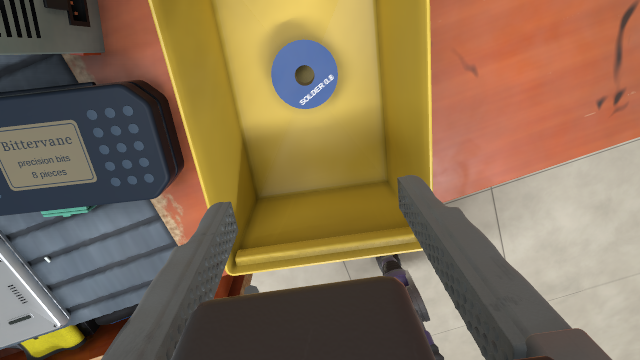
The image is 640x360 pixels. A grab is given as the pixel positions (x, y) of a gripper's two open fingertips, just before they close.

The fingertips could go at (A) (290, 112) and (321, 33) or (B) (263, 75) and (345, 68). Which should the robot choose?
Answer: B

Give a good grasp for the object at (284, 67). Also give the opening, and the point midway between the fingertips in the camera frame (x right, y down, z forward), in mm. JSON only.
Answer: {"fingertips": [[266, 87], [344, 61]], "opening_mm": 74, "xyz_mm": [-13, -95, 308]}

